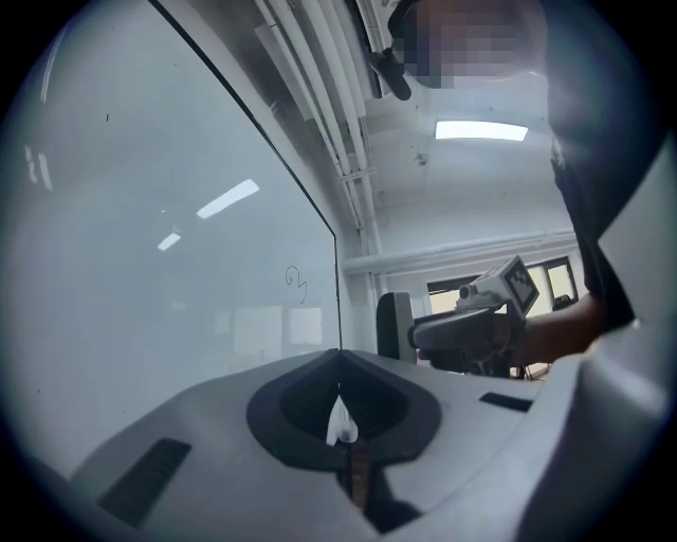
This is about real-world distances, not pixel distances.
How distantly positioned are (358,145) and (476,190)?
2.57 m

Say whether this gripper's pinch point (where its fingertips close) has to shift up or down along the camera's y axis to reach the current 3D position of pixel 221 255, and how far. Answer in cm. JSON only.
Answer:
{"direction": "up", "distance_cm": 7.6}

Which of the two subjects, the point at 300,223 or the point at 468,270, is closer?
the point at 300,223

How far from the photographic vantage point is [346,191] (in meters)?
1.78

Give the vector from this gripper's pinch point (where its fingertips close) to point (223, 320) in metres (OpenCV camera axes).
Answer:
(-0.173, 0.017, 0.083)

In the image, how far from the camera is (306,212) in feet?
1.71

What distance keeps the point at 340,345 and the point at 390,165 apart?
2.44m

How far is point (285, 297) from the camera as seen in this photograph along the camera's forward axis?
1.133ft

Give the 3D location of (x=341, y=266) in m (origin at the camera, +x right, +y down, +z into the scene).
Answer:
(0.021, -0.062, 2.062)

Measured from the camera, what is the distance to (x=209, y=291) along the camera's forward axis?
0.593 feet

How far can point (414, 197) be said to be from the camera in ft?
8.14

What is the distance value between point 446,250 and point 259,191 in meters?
2.10

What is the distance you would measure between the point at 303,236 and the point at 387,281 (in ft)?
6.59

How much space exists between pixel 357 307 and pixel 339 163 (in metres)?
1.88

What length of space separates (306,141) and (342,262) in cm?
148.2

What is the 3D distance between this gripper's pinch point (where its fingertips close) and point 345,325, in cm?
183.2

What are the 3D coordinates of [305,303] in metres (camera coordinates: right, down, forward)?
(-0.095, 0.089, 0.430)

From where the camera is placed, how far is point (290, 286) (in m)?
0.37

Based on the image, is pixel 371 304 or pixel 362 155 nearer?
pixel 362 155

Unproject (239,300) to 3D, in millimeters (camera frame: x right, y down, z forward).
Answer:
(-159, 46, 228)

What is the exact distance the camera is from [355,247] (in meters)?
2.52

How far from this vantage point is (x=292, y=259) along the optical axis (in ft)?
1.32

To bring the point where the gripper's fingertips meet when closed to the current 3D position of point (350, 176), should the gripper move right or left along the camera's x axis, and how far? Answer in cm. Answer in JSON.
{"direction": "right", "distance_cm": 11.1}

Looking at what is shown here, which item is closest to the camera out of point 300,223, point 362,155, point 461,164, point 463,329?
point 463,329

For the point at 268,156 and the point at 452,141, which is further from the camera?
the point at 452,141

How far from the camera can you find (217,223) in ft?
0.66

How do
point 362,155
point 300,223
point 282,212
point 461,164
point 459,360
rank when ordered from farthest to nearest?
point 461,164, point 362,155, point 300,223, point 282,212, point 459,360
